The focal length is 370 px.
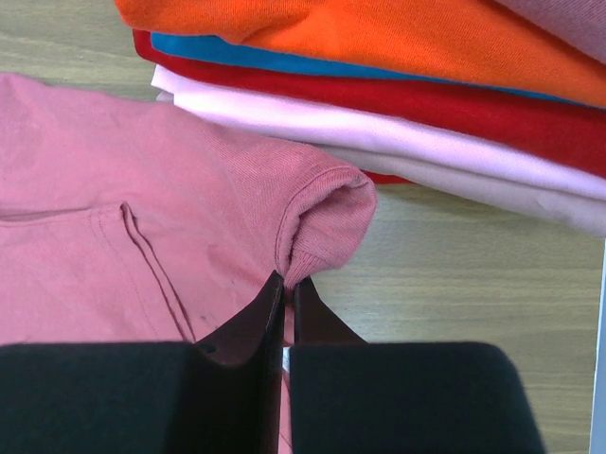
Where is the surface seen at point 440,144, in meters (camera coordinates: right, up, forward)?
(0.058, 0.036, 0.158)

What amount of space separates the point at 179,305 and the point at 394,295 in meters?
0.138

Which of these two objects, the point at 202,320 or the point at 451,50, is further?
the point at 202,320

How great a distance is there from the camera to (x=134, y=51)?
0.236 m

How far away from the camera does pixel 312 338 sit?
0.268 feet

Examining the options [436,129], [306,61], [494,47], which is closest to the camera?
[494,47]

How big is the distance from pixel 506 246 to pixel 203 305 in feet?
0.665

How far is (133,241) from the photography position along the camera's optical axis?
8.86 inches

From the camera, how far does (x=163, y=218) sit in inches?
8.66

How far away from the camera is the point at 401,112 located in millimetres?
148

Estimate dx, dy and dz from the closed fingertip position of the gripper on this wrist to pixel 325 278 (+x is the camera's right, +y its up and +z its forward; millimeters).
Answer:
(19, -13, 97)

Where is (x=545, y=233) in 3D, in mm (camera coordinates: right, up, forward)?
(163, -3, 250)

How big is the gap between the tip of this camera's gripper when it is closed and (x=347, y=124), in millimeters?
71

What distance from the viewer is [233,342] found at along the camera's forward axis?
0.079 metres

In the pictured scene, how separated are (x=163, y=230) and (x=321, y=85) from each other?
133 mm

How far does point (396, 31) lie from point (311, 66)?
1.39 inches

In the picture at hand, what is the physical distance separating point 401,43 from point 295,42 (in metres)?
0.035

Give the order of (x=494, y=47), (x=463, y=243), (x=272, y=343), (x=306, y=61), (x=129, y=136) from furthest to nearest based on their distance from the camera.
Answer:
(x=463, y=243) → (x=129, y=136) → (x=306, y=61) → (x=494, y=47) → (x=272, y=343)

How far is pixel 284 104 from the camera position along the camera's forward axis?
167 mm

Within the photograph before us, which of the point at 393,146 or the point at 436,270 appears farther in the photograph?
the point at 436,270

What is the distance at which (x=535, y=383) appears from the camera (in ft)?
0.834

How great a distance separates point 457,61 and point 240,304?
170 millimetres

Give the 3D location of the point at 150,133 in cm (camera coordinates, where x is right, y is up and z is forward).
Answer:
(-8.5, 5.2, 20.2)

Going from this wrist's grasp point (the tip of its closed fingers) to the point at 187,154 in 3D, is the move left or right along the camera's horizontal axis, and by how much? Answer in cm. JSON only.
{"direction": "left", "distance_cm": 5.5}

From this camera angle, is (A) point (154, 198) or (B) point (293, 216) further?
(A) point (154, 198)

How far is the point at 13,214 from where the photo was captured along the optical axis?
0.230 m

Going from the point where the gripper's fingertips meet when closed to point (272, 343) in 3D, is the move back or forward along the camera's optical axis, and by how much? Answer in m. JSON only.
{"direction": "back", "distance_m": 0.071}
